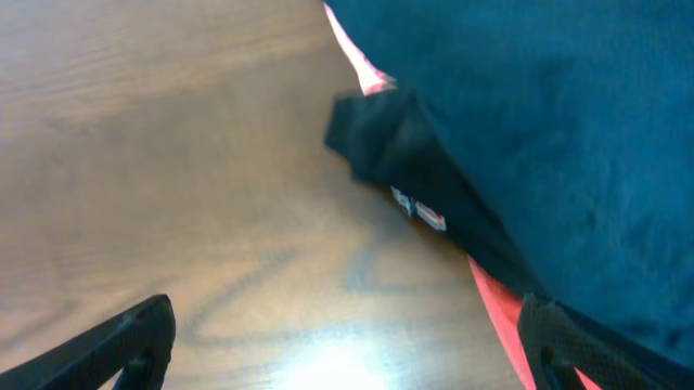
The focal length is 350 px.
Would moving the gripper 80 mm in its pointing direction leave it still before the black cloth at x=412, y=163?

Yes.

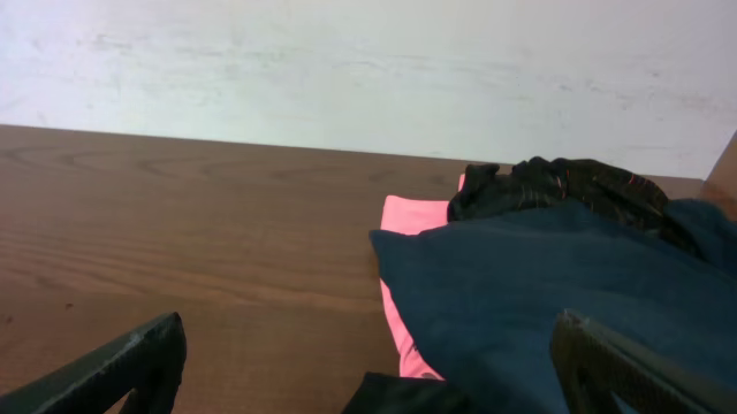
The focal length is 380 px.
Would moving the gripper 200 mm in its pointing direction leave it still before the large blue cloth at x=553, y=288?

No.

